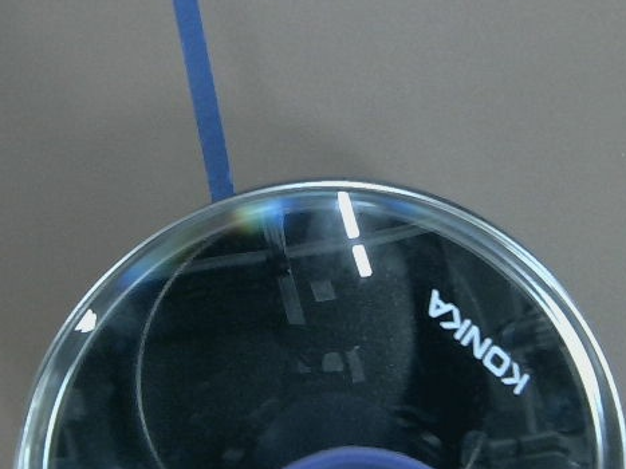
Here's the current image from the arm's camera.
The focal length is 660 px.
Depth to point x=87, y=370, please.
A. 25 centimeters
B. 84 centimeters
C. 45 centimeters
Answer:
A
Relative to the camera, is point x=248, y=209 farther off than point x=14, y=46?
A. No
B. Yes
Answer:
A
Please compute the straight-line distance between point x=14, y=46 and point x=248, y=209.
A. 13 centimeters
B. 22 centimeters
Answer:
A
